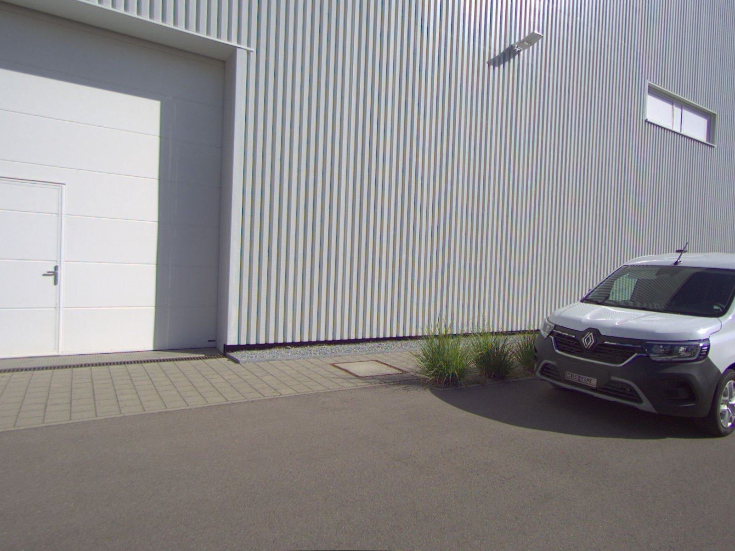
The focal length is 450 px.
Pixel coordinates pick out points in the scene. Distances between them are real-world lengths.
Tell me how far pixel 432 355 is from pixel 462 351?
0.42 metres

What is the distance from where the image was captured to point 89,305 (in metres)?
6.14

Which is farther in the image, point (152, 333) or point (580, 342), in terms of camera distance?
point (152, 333)

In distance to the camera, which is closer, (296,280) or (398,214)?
(296,280)

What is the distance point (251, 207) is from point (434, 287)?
390cm

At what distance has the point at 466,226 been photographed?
30.4 feet

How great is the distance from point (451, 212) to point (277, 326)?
420cm

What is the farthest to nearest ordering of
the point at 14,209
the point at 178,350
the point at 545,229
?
the point at 545,229, the point at 178,350, the point at 14,209

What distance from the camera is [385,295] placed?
8.19m

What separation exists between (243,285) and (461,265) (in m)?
4.58

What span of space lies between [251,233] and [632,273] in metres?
5.27

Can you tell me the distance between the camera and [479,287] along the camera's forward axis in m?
9.57

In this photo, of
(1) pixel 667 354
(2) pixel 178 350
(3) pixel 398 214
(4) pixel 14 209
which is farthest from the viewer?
(3) pixel 398 214

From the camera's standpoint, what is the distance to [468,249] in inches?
368

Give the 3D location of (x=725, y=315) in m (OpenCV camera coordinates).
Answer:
(3.59, 0.38, 4.73)

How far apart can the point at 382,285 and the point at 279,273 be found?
6.54ft

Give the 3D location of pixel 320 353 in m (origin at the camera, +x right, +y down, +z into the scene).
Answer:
(-0.72, 1.15, 6.89)

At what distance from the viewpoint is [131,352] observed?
6.45m

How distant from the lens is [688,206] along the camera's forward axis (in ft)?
48.0

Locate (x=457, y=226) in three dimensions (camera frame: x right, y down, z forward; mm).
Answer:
(1797, -951, 9167)

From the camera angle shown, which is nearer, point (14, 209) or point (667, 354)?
point (667, 354)

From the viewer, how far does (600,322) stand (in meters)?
4.74

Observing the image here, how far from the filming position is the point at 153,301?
6636 millimetres
